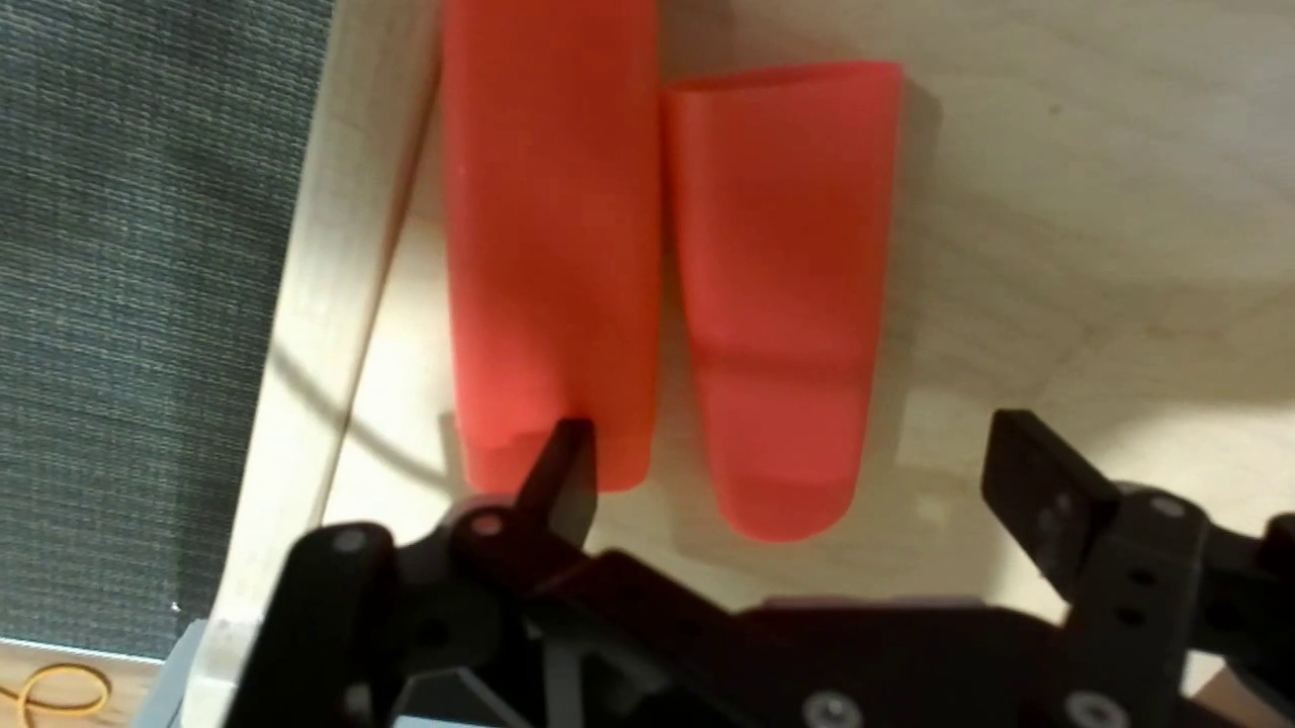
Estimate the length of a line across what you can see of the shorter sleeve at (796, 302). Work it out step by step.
Real size: about 3.9 cm
Edge pixels: (683, 307), (884, 299)
Apparent size = sqrt((884 - 683)^2 + (307 - 299)^2) = 201 px
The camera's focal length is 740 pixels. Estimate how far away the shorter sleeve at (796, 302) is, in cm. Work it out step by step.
Distance = focal length * real size / apparent size = 740 * 3.9 / 201 = 14.4 cm
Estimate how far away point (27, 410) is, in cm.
91.7
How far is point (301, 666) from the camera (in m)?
0.083
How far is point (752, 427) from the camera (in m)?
0.153
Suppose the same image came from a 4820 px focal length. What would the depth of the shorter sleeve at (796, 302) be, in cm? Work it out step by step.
Distance = focal length * real size / apparent size = 4820 * 3.9 / 201 = 93.5 cm
